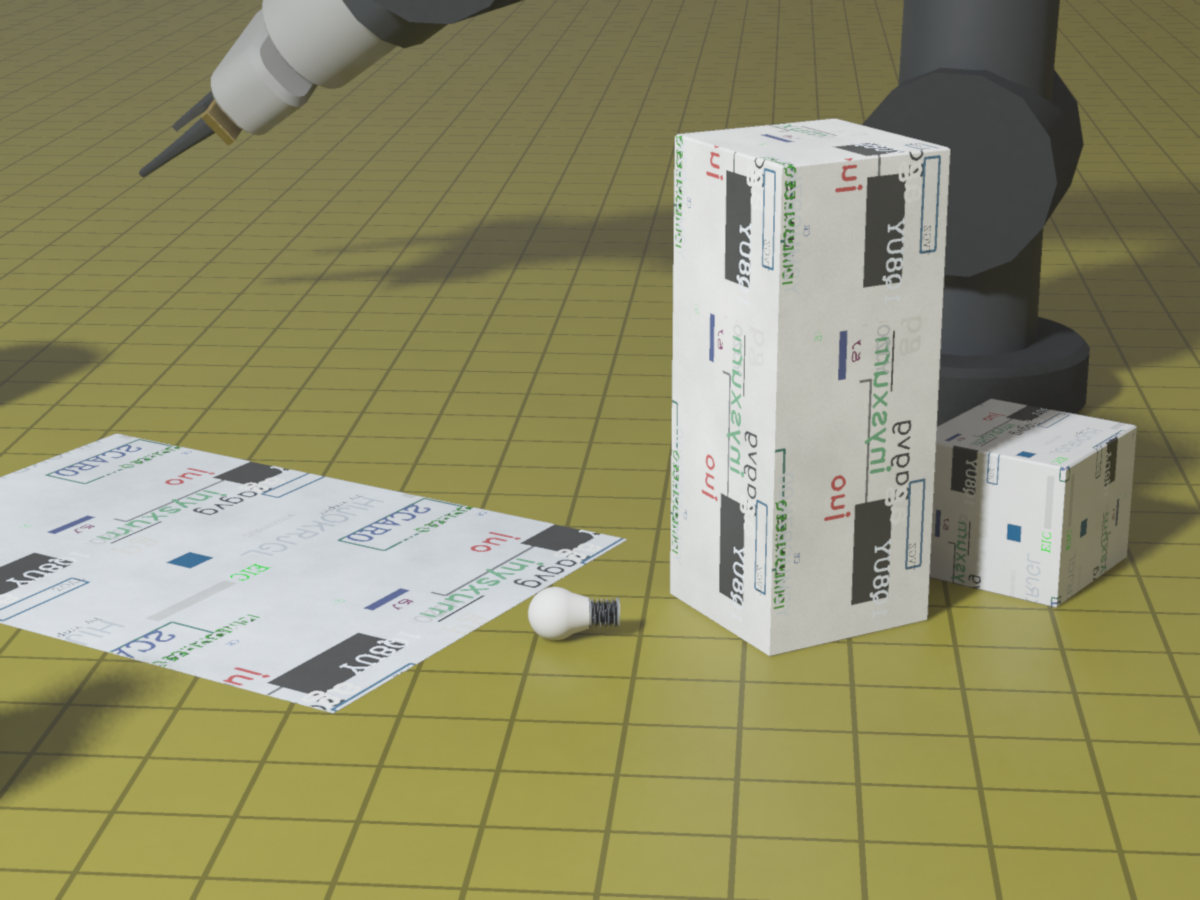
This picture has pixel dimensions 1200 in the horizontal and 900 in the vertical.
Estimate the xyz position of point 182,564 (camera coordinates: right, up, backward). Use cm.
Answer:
(-17.7, -4.9, -95.0)

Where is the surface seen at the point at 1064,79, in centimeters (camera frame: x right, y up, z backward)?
(46.5, 37.1, -223.9)

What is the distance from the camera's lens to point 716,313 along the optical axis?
0.852 m

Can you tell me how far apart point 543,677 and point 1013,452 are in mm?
216

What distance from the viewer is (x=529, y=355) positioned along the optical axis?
1264 mm

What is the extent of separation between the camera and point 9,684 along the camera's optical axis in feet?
2.731

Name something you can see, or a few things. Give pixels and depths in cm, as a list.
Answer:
- bulb [569,613]: 86.3 cm
- box [1030,500]: 89.8 cm

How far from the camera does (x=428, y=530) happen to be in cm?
99.0

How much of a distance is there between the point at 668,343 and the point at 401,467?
0.263 meters

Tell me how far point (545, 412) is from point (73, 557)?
0.951ft

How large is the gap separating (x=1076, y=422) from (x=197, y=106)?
0.588 m

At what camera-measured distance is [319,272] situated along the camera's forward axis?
4.773ft

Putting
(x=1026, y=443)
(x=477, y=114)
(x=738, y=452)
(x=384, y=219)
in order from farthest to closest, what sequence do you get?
1. (x=477, y=114)
2. (x=384, y=219)
3. (x=1026, y=443)
4. (x=738, y=452)

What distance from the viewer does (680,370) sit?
2.896 feet

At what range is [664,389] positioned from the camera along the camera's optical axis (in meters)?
1.200

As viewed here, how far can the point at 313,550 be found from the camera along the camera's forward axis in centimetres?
96.6

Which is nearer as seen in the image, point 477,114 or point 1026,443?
point 1026,443

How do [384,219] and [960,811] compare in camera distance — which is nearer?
[960,811]
